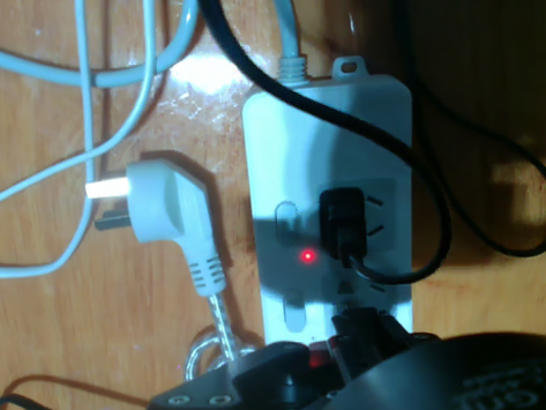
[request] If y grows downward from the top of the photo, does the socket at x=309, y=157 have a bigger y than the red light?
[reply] No.
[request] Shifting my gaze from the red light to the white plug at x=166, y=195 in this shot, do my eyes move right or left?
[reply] Left.
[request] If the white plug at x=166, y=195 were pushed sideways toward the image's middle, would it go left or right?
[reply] Right.
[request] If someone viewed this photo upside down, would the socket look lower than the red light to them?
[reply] Yes.
